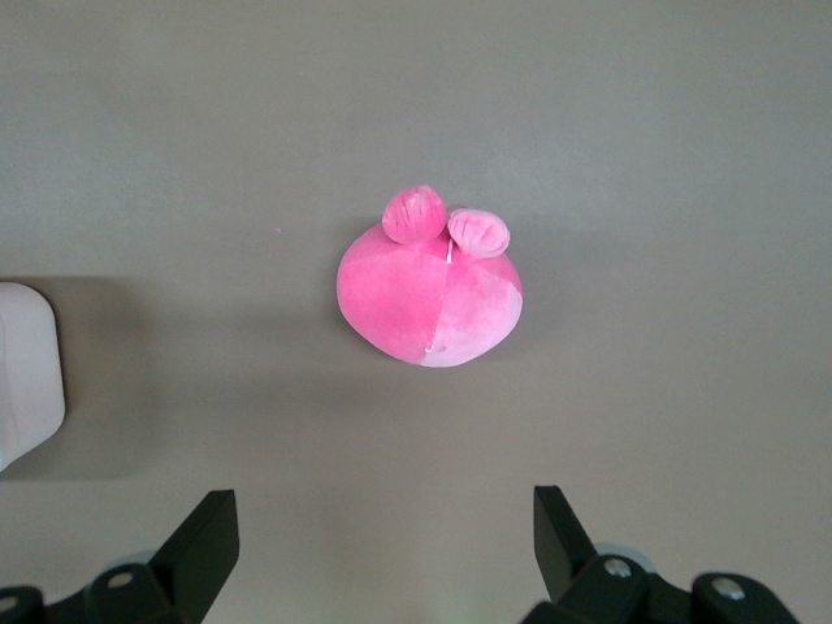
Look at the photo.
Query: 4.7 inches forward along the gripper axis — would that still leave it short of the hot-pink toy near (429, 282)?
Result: yes
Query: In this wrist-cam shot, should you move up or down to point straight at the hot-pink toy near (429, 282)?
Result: up
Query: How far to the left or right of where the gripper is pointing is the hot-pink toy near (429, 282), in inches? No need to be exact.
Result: right by 1
